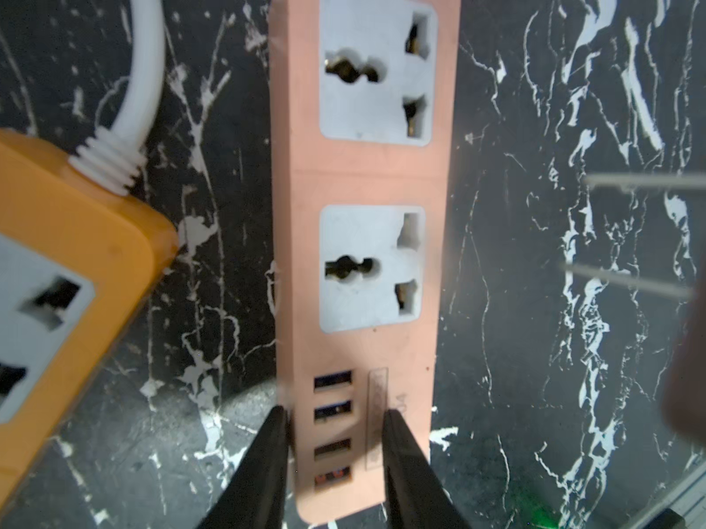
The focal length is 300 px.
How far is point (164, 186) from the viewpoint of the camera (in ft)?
0.24

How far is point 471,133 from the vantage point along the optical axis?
0.363 feet

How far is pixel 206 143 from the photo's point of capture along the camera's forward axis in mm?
76

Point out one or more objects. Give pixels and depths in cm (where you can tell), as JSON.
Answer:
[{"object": "socket", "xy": [369, 270]}, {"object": "desk", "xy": [519, 321], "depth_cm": 14.0}]

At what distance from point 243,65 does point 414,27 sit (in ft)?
0.15

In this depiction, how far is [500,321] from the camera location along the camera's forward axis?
135 mm

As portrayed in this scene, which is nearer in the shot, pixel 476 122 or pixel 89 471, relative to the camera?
pixel 89 471

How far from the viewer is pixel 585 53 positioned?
0.407 feet

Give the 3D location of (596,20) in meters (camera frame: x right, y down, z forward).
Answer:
(0.097, -0.092, 0.123)

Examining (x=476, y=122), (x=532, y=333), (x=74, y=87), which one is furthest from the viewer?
(x=532, y=333)

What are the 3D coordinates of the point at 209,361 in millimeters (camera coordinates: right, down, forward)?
(-43, 27, 87)

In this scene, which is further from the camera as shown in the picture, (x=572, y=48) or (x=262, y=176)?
(x=572, y=48)

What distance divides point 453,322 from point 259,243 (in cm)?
8.3

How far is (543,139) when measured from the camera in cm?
12.5

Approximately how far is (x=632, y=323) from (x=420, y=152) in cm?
18.2

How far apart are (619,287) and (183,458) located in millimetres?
213

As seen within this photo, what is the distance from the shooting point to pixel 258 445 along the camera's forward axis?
0.07m

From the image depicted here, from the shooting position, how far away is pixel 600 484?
0.20 metres
